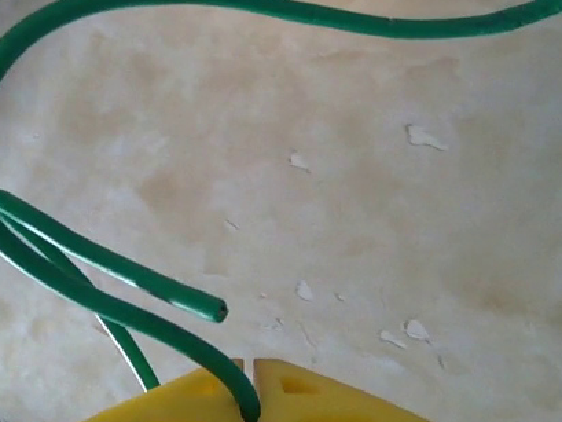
Q1. From the camera, how far is the spot at (85, 48), in mm? Number only.
A1. 299

Q2. i need the depth for the spot at (144, 153)
Use mm. Number only.
A2. 274

Q3. distance from camera to the spot at (482, 289), in mm? Number only.
A3. 196

Q4. Taking the spot at (478, 325) as the closer one, how much farther is the spot at (221, 68), in mm? Number only.
A4. 56

Q5. what is distance of the spot at (234, 407) to the camera
Use mm. Number only.
A5. 75

Q6. How far off is the spot at (305, 318) from whoever took this picture, in mm? Number only.
A6. 228

